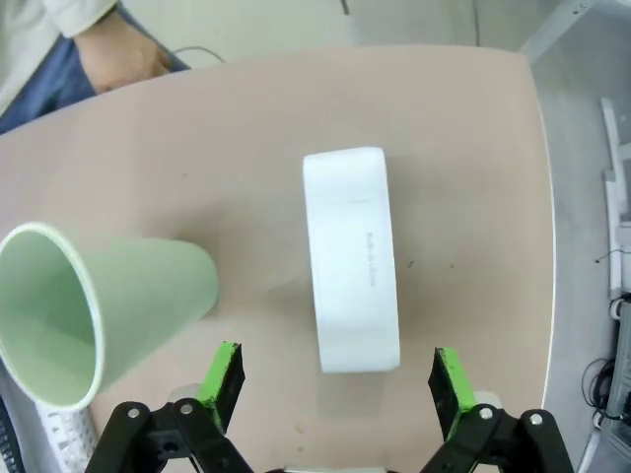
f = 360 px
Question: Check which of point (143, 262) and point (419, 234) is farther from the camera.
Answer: point (419, 234)

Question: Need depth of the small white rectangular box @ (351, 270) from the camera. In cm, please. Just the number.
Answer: 19.9

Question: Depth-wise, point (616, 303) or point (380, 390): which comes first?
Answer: point (380, 390)

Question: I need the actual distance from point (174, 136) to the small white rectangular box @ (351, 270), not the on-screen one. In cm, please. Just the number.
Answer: 20.1

